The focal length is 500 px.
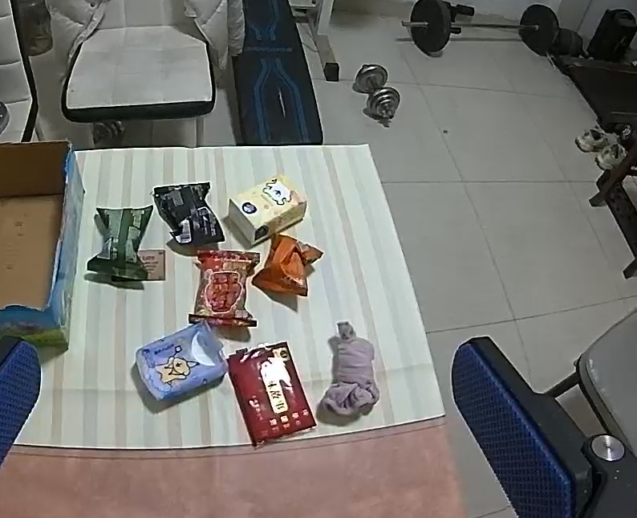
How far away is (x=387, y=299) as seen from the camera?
647mm

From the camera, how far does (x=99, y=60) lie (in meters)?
1.257

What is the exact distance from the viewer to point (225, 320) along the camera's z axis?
0.569 meters

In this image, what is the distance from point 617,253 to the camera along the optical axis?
1.642m

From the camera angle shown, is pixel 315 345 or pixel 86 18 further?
pixel 86 18

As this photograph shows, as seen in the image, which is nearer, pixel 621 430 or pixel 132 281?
pixel 132 281

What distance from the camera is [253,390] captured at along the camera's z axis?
0.534 metres

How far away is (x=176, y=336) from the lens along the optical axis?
54.2 centimetres

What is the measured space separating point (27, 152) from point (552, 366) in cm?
142.2

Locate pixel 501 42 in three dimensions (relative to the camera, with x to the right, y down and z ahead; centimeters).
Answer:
(101.0, -110.9, 234.5)

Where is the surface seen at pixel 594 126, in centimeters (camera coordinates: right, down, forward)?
(134.4, -57.9, 205.5)

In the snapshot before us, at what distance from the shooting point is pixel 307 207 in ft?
2.344

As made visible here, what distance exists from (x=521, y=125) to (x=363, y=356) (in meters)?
1.774

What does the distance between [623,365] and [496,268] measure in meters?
0.631

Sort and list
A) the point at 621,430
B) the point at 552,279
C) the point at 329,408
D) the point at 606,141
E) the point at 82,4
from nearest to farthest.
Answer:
the point at 329,408, the point at 621,430, the point at 82,4, the point at 552,279, the point at 606,141

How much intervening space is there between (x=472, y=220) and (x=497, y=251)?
0.451 ft

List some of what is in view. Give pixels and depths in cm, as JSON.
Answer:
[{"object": "purple cloth", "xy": [351, 373], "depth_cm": 54.3}, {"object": "blue tissue pack", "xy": [178, 360], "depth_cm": 52.5}, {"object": "dark red pack", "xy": [270, 391], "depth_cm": 53.7}]

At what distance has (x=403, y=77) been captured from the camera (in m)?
2.011
